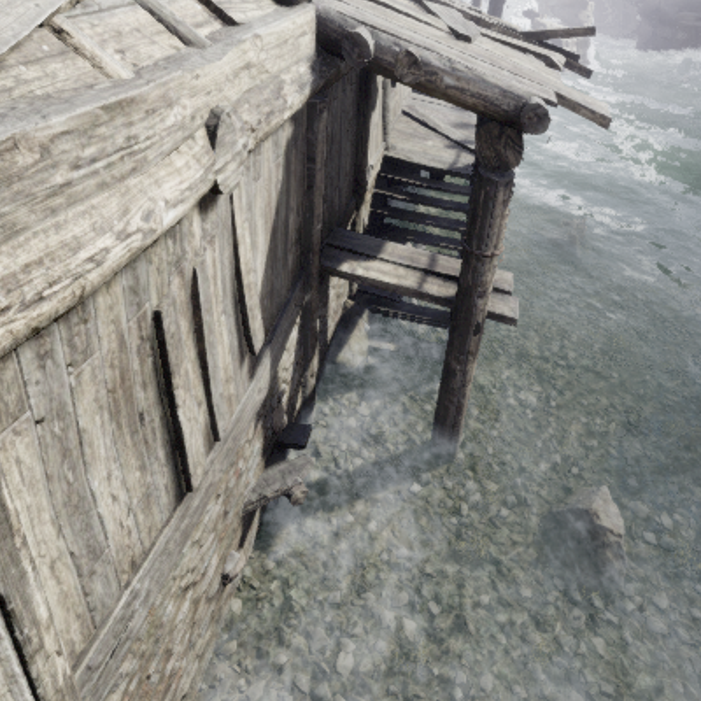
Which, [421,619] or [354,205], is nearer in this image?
[421,619]

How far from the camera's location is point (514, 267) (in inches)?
498

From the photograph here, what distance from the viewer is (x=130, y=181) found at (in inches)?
114

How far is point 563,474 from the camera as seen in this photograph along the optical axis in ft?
28.0

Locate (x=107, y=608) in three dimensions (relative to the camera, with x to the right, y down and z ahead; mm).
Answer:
(-1435, 1522, 3807)

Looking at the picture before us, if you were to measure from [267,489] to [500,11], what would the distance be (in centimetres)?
1836

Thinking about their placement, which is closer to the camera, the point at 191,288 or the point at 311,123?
the point at 191,288

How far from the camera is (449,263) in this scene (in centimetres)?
749

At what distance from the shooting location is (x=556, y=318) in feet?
37.5

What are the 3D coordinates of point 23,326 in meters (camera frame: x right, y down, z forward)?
(-1.26, -0.11, 2.35)

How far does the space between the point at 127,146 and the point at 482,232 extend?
4.25m

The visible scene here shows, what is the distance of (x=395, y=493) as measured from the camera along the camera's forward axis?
26.1ft

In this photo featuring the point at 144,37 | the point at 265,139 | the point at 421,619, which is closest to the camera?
the point at 144,37

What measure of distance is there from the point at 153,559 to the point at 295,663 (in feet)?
9.65

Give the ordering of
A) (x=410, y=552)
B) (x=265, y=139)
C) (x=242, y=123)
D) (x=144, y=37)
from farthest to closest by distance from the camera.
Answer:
(x=410, y=552) > (x=265, y=139) > (x=242, y=123) > (x=144, y=37)

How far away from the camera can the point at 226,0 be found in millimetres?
4160

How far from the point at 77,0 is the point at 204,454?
10.1 ft

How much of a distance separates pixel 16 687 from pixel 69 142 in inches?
87.0

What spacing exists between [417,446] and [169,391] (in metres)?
5.36

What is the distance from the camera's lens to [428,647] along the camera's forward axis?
6.59 metres

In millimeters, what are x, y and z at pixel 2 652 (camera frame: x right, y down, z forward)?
(-1285, 1107, 2432)

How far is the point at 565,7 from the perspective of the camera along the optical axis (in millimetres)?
38402

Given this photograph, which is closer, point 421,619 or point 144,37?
point 144,37
